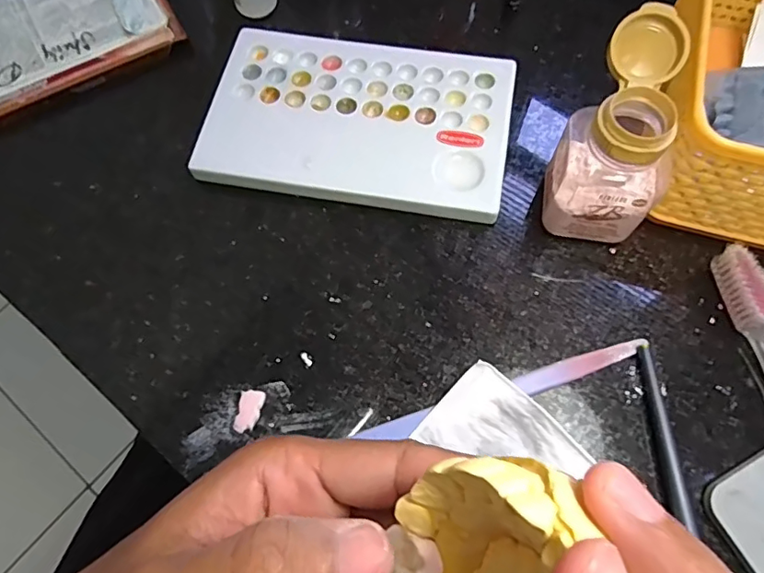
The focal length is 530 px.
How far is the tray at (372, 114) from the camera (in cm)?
27.8
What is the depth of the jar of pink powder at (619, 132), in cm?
23.2
